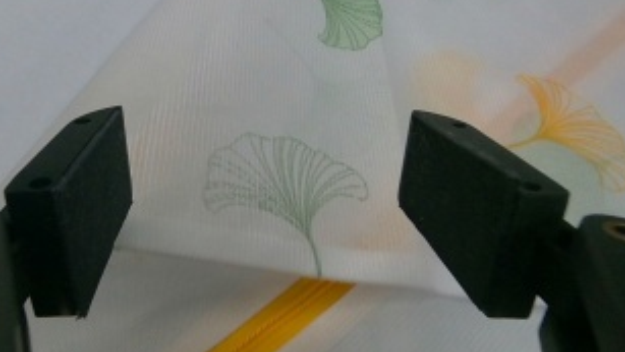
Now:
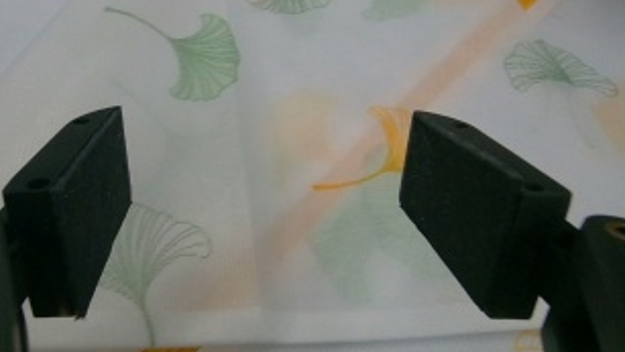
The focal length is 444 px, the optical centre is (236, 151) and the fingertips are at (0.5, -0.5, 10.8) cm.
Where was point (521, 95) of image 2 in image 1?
out of view
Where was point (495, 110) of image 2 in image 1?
out of view
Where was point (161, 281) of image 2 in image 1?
[323, 216]
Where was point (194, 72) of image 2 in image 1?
[340, 21]
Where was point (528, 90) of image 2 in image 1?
out of view
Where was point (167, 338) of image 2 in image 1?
[331, 271]
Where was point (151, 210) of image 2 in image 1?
[309, 148]
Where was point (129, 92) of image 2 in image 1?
[281, 34]
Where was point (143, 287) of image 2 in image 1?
[307, 219]
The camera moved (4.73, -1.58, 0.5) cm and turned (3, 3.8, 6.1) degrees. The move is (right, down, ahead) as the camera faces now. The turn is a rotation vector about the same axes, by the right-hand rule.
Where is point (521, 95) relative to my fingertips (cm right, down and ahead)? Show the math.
Same point in image 1: out of view, so can't triangulate
Depth by eye ~ 20.2 cm
Right of the camera = (x - centre x) * depth / focal length = (521 - 236) * 20.2 / 444 = 13.0 cm
Down from the camera = (y - centre y) * depth / focal length = (95 - 151) * 20.2 / 444 = -2.5 cm
From the fingertips = (right, down, depth) - fingertips = (13.0, -2.5, 20.2) - (0.5, -0.5, 10.8) = (12.5, -2.0, 9.4) cm
Would closing now pinch that exact spot? no
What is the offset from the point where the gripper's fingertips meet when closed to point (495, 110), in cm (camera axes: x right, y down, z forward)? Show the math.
Same point in image 1: out of view, so can't triangulate
Depth by eye ~ 19.6 cm
Right of the camera ~ 11.6 cm
Down from the camera ~ -1.8 cm
From the fingertips = (right, down, depth) - fingertips = (11.6, -1.8, 19.6) - (0.5, -0.5, 10.8) = (11.1, -1.3, 8.8) cm
Would closing now pinch that exact spot? no
